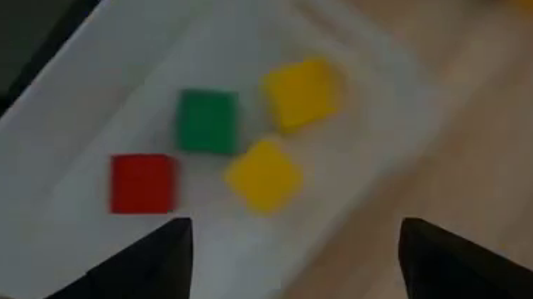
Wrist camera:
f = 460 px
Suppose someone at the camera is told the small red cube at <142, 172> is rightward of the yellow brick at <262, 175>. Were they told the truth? no
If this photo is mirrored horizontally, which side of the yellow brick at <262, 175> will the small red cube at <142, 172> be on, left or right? right
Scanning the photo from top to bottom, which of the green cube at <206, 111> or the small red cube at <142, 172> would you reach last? the small red cube
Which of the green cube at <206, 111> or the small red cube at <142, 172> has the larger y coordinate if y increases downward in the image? the small red cube
